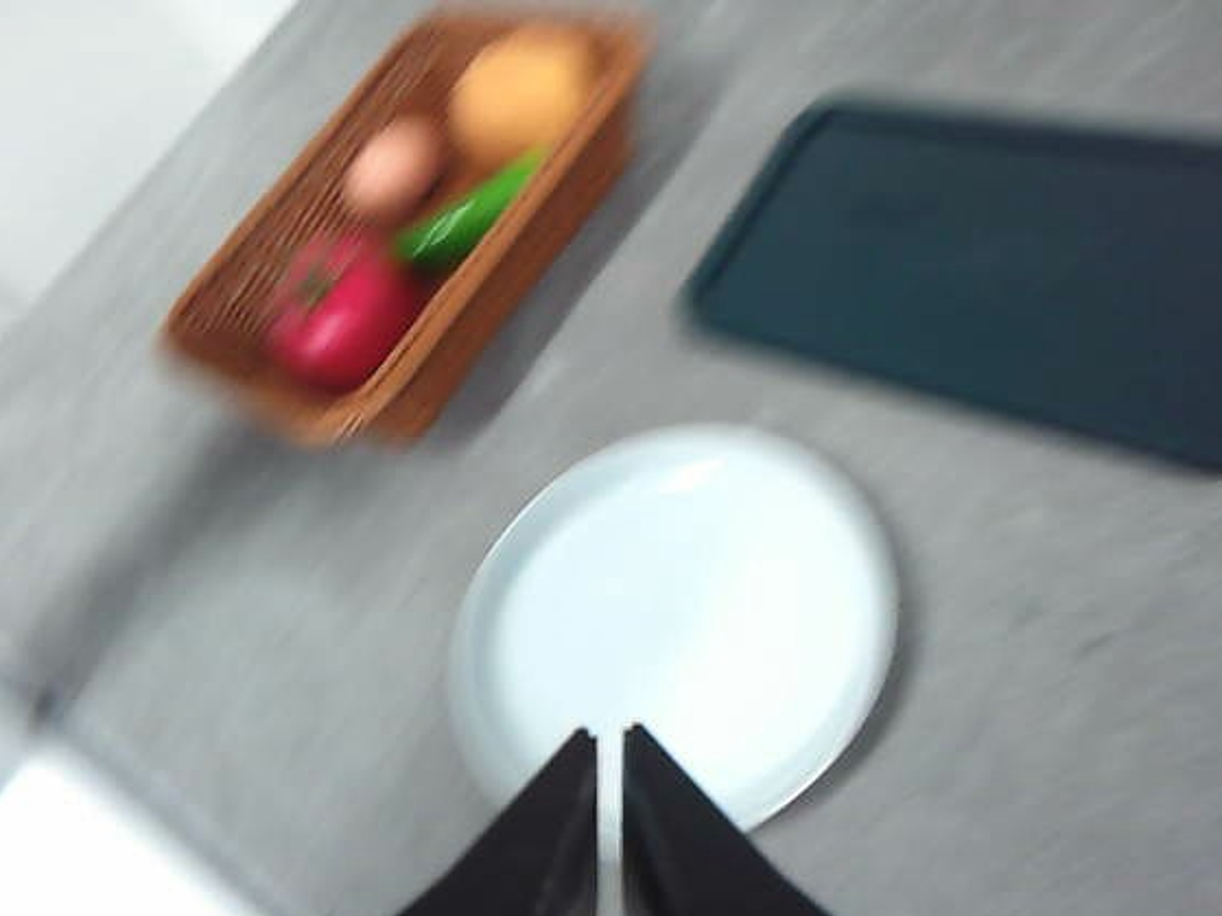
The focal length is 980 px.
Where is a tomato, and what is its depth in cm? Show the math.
Pixel: (348, 304)
Edges: (289, 372), (384, 252)
Span in the image = √((384 - 289)² + (372 - 252)²) = 153 px
Physical span ≈ 8.0 cm
Distance = focal length · physical span / span in the image = 980 · 8.0 / 153 = 51.2 cm
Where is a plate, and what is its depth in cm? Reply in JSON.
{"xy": [691, 589], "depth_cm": 42.4}
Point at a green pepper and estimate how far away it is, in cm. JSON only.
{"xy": [444, 239], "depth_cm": 55.6}
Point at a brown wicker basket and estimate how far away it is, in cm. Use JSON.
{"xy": [217, 322], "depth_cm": 58.2}
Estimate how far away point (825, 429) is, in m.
0.440
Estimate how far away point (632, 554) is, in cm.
44.4
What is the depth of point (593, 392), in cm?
50.4
